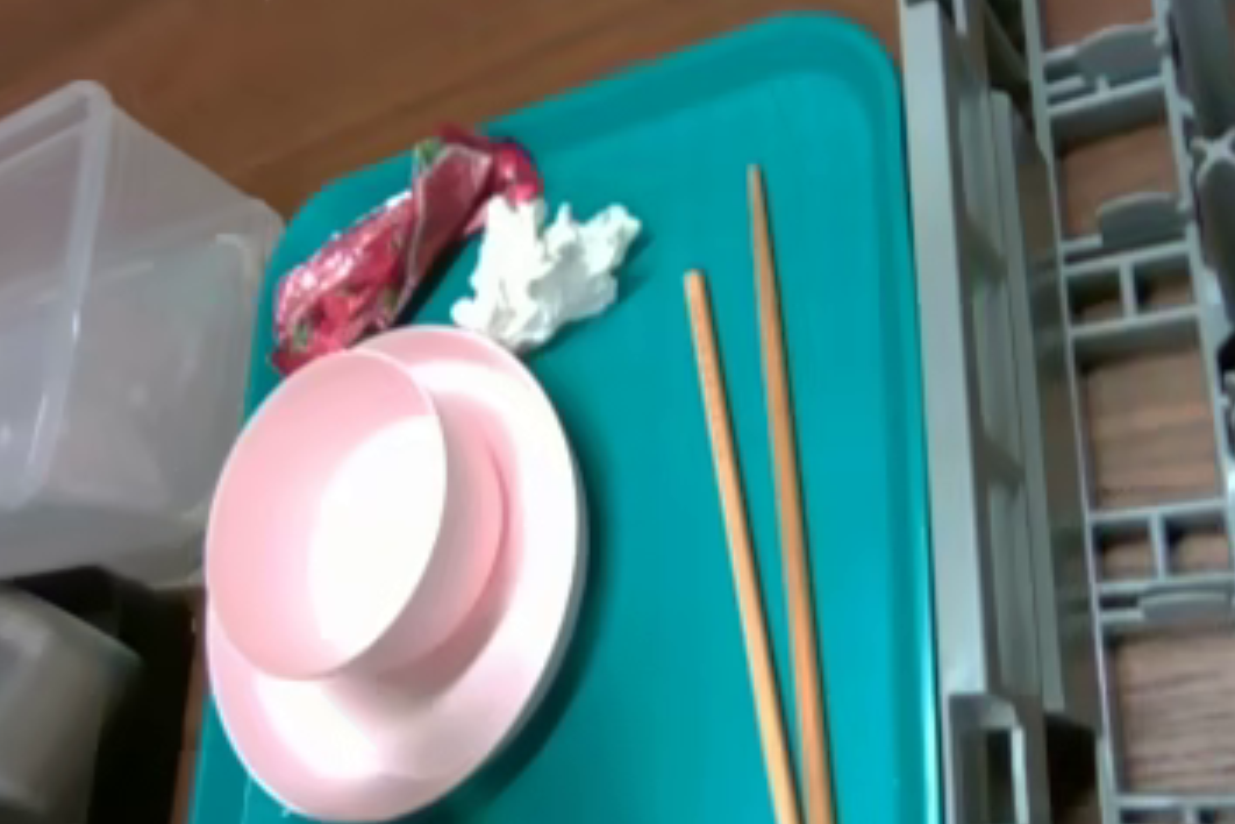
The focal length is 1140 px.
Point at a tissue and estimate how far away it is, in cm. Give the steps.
Position in the image: (542, 277)
Edge pixels: (516, 351), (568, 206)
Apparent size = sqrt((568 - 516)^2 + (351 - 206)^2) = 154 px
Real size: about 5.6 cm
Depth = focal length * real size / apparent size = 1140 * 5.6 / 154 = 41.5 cm
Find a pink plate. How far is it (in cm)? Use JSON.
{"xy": [357, 745], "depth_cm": 41.4}
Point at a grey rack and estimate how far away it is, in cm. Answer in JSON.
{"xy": [1023, 480], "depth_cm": 25.7}
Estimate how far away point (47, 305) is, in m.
0.638
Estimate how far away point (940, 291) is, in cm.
24.1
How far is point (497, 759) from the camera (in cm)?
39.2
